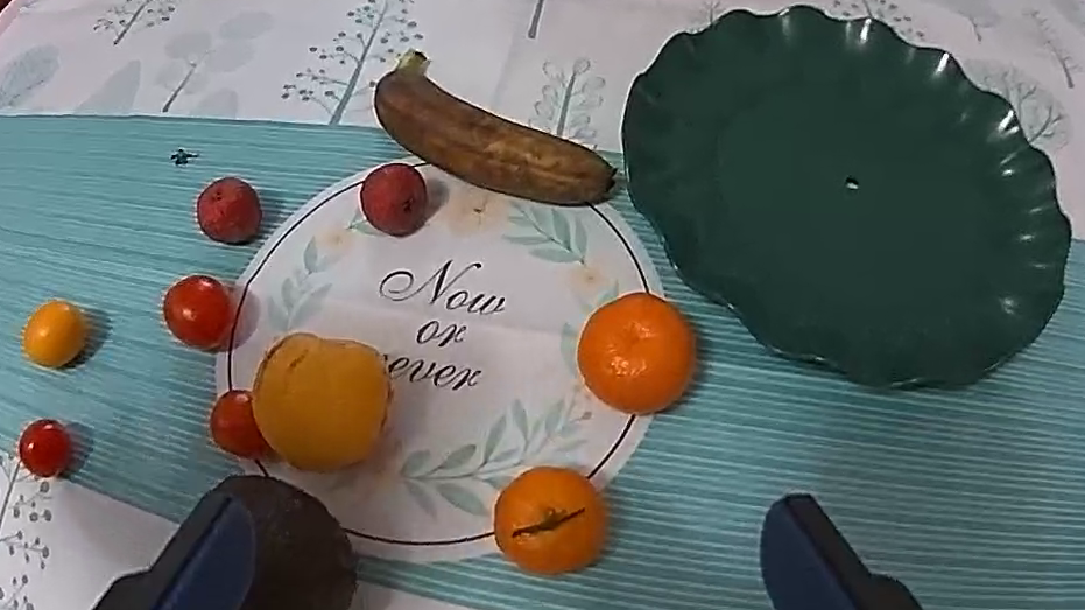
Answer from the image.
Query: width of the small orange at [636, 351] in centimeters? Tell me briefly.
Result: It's about 4.6 cm across.
Query: how far away is the brown banana at [507, 156] from the small red tomato at [197, 309]
[centimeters] Tell me briefly.
Result: Close to 15.8 cm.
Query: farther from camera: the small orange at [636, 351] or the dark green plate at [825, 179]? Tell me briefly.
Result: I think the dark green plate.
Query: Estimate the real-world distance between the dark green plate at [825, 179] and the small orange at [636, 351]. [centimeters] Tell me briefly.
Result: I'd say 15.3 cm.
